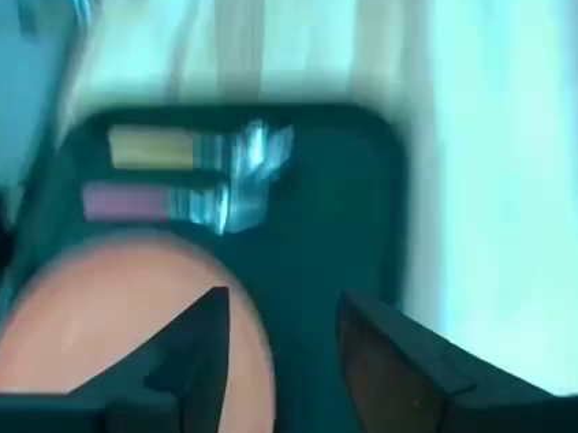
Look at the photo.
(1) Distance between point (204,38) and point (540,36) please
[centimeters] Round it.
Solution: They're about 28 cm apart.
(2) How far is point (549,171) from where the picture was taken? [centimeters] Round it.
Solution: Point (549,171) sits about 33 cm away.
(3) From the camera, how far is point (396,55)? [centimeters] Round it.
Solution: The depth is 38 cm.
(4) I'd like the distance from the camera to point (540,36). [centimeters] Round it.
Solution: Roughly 37 cm from the viewpoint.
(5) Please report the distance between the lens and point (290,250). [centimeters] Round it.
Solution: Point (290,250) sits about 35 cm away.
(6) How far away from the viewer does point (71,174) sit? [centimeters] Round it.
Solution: I'd say 41 cm.
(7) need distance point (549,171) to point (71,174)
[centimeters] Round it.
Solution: My estimate is 40 cm.
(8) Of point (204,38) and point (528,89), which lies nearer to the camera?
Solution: Point (528,89), I think.
